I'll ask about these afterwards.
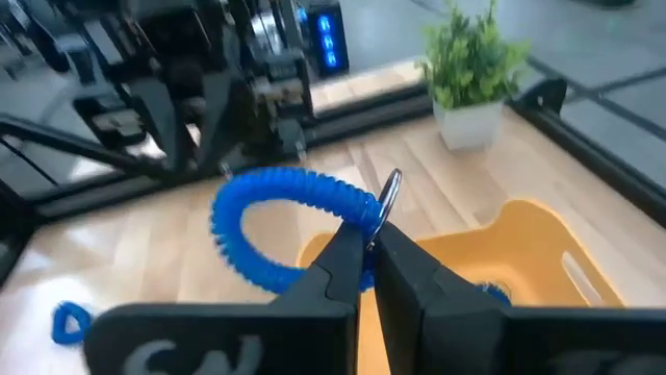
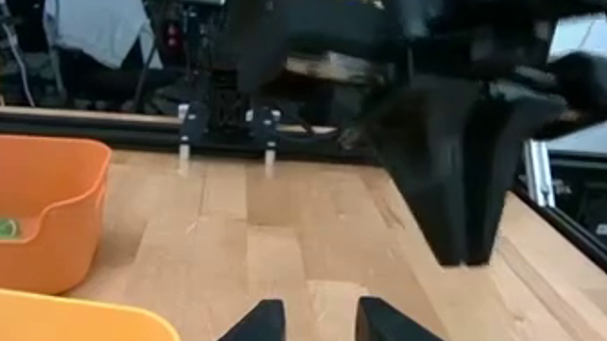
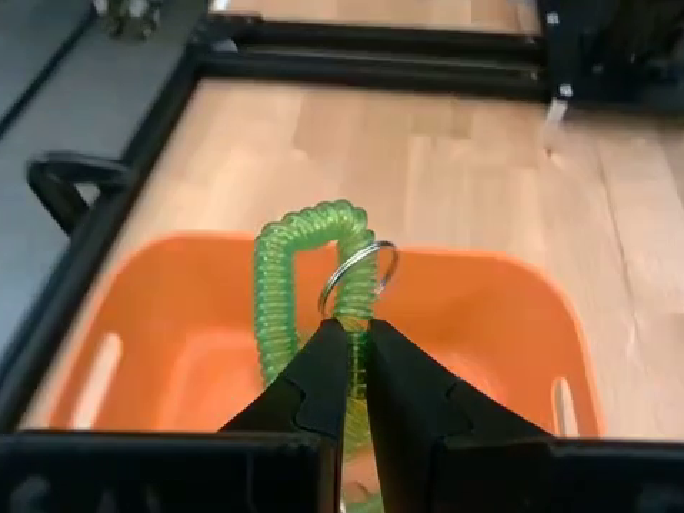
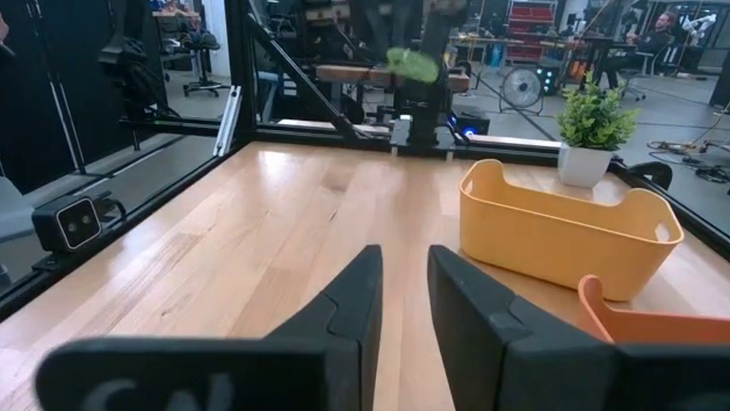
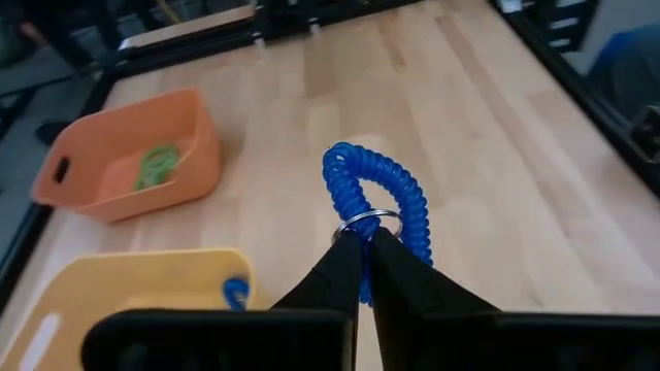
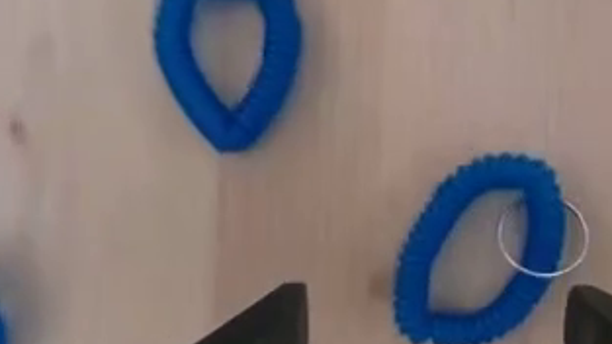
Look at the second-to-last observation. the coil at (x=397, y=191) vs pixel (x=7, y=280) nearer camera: coil at (x=397, y=191)
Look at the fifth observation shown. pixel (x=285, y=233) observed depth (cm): 39
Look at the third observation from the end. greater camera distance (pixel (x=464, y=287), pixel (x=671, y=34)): pixel (x=671, y=34)
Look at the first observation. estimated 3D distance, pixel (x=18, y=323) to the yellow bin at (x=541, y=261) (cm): 57
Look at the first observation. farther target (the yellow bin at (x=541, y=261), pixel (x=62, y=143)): pixel (x=62, y=143)
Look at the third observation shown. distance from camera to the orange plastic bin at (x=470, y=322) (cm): 24
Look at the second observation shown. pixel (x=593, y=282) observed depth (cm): 53
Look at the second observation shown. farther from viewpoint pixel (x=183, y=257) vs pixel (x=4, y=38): pixel (x=4, y=38)
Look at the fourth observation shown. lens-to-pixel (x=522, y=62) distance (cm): 368
